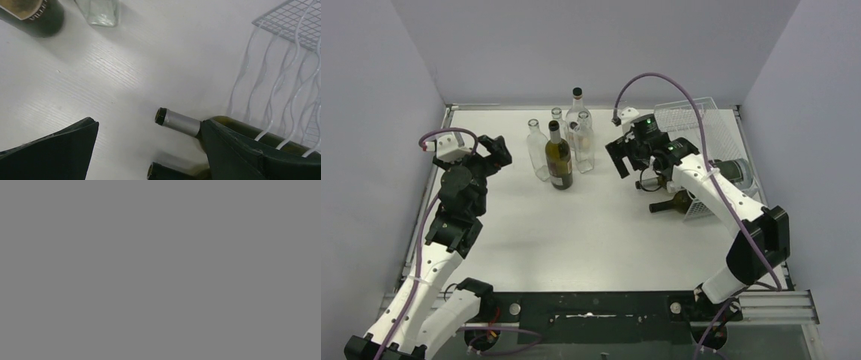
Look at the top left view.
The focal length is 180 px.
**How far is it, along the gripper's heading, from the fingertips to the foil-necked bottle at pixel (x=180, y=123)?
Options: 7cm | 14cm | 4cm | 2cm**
7cm

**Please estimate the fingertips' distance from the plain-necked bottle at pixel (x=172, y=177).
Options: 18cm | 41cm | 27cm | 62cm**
18cm

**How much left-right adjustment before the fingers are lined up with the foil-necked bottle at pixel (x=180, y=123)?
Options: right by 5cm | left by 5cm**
right by 5cm

